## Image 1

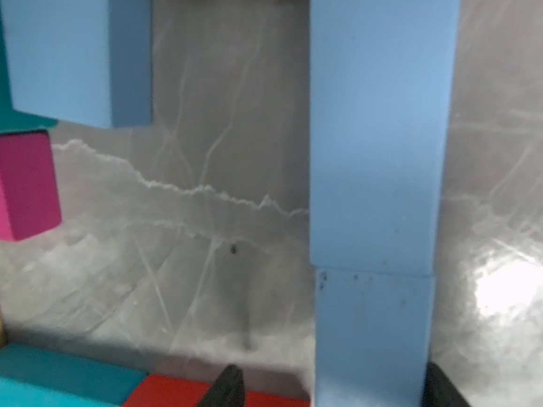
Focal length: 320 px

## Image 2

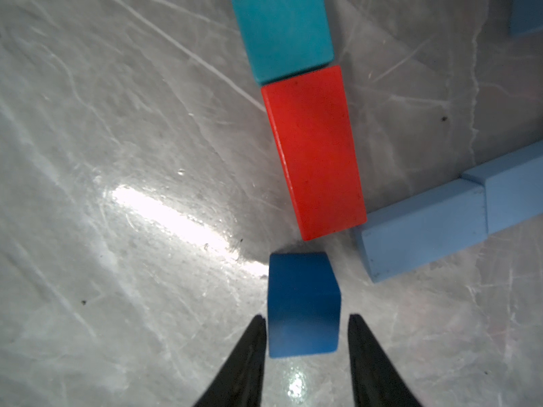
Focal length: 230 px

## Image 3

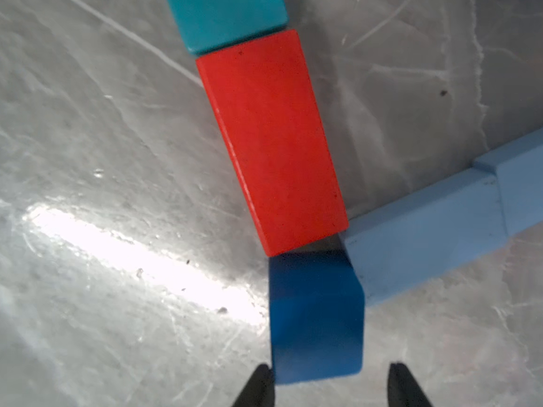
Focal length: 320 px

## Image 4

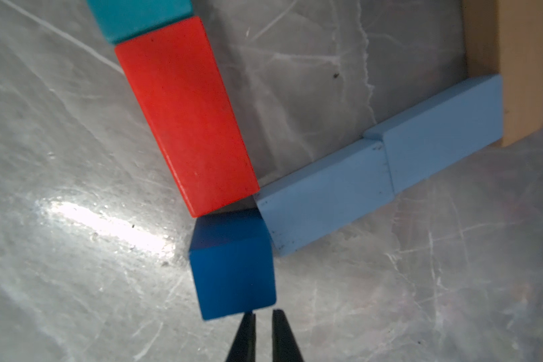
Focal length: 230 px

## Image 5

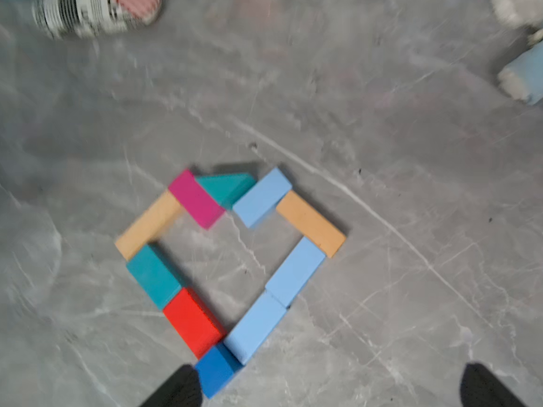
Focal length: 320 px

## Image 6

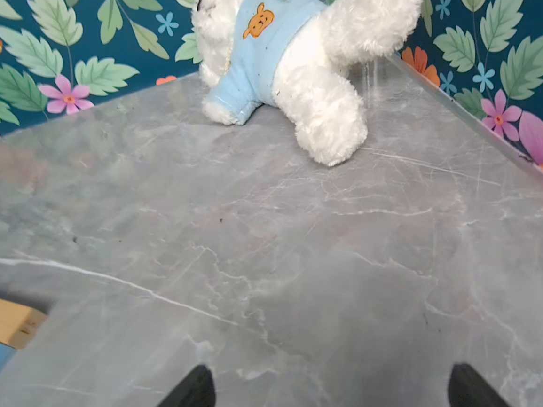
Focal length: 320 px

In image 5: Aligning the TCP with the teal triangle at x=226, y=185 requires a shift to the left.
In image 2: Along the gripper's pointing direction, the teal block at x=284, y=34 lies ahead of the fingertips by 2.9 cm.
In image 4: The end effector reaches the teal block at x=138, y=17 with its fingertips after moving 4.0 cm to the left, 10.3 cm up and 2.4 cm forward.
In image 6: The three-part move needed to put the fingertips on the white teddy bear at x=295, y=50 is 2.6 cm to the left, 7.6 cm up and 28.8 cm forward.
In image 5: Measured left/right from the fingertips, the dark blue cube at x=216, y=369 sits 9.2 cm to the left.
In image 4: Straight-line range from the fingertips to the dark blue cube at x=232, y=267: 3.2 cm.
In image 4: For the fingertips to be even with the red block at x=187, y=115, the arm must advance 2.1 cm.
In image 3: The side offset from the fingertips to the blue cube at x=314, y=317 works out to 0.5 cm to the left.
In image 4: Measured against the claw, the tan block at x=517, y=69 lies right.
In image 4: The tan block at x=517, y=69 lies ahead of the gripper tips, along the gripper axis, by 5.2 cm.
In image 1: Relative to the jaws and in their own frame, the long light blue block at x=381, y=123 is 0.9 cm to the right, 7.3 cm up and 0.3 cm forward.
